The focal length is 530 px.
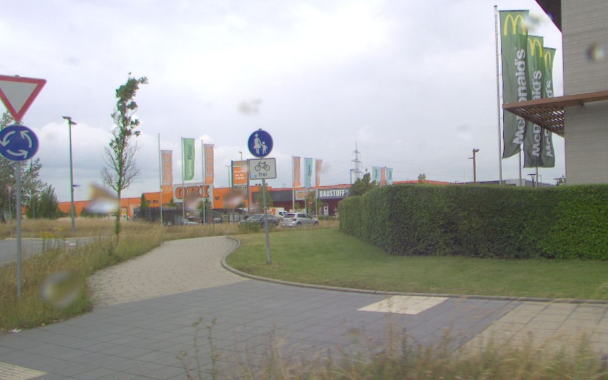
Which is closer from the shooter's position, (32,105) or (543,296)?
(543,296)

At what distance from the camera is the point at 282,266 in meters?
11.6

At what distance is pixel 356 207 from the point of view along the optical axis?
2045 centimetres

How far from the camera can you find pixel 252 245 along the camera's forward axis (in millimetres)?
17454

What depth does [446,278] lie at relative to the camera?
8.76 meters

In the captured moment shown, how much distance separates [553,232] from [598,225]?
88cm

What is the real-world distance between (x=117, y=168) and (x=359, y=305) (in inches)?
600

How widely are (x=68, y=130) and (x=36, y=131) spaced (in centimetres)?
46

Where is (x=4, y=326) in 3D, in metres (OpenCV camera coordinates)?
(-3.64, 1.63, 7.02)

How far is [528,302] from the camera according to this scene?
6.56m

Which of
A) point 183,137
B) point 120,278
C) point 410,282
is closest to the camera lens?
point 410,282

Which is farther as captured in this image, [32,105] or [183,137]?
[183,137]

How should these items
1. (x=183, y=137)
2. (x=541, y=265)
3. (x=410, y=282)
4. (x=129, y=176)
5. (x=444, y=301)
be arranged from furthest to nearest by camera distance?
1. (x=183, y=137)
2. (x=129, y=176)
3. (x=541, y=265)
4. (x=410, y=282)
5. (x=444, y=301)

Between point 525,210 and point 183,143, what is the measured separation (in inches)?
2082

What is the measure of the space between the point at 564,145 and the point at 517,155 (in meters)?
9.55

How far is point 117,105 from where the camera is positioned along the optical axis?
67.1 ft

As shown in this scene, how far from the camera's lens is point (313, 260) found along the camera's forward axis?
12.6m

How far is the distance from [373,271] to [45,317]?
5366 mm

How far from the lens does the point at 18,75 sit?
31.4 feet

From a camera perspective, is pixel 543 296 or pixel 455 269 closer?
pixel 543 296

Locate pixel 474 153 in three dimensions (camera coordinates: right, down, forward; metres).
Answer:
(13.92, -2.85, 41.85)

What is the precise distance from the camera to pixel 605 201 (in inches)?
370

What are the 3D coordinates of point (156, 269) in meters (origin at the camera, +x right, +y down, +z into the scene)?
(-3.30, 1.75, 12.56)
